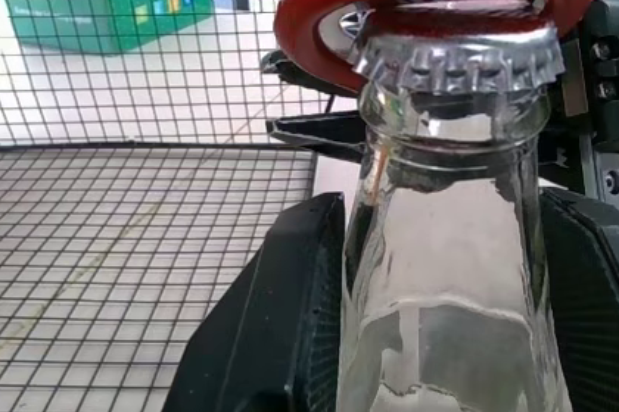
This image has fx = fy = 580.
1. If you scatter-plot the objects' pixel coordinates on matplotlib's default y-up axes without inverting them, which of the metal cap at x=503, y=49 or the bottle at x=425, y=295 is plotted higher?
The bottle
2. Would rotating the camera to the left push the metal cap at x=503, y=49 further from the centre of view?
Yes
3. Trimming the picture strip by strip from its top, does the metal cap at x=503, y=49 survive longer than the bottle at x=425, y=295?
No
